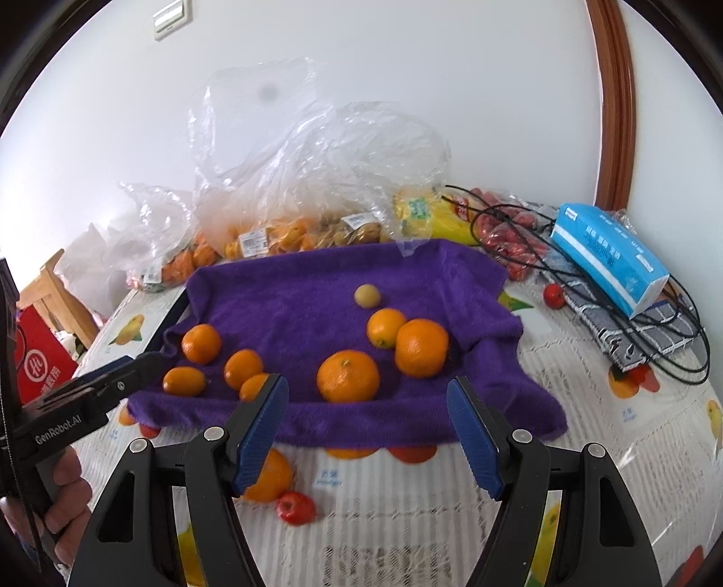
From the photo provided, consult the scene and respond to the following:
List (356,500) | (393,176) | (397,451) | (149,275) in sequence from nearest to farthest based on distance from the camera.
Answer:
(356,500)
(397,451)
(393,176)
(149,275)

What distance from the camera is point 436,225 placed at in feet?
1.101

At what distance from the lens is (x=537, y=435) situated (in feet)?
0.503

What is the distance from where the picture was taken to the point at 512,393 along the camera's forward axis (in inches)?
5.88

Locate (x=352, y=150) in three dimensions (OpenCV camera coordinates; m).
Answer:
(-0.016, -0.177, 0.278)

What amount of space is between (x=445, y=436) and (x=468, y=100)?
46.1 centimetres

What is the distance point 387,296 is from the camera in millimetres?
286

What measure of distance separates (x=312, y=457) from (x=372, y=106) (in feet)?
0.843

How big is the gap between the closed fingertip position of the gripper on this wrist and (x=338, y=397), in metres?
0.055

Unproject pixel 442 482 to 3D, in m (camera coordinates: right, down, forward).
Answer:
(0.048, 0.112, 0.147)

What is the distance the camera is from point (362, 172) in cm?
29.2

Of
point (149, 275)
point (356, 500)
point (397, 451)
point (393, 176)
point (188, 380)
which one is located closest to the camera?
point (356, 500)

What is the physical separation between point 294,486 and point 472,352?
163 mm

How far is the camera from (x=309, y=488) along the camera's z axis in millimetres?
154

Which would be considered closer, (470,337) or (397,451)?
(397,451)

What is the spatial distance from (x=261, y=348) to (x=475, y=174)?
1.400 feet

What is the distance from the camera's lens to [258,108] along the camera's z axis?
0.299m

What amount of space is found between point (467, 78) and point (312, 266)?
0.384m

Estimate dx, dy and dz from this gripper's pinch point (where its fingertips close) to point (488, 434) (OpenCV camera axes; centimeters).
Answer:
(3.6, 0.2, -5.7)

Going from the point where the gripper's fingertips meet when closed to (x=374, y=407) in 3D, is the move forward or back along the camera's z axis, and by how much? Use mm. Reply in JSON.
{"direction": "forward", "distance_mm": 29}

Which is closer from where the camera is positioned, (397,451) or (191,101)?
(397,451)

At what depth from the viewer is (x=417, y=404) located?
0.512 feet

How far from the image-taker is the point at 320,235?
0.372 meters

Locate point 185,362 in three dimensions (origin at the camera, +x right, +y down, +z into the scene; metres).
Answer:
(-0.191, 0.058, 0.243)

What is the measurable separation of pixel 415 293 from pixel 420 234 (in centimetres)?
8.0

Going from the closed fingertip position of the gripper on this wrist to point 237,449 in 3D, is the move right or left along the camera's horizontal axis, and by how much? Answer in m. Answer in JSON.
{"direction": "left", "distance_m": 0.038}

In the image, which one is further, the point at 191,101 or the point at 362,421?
the point at 191,101
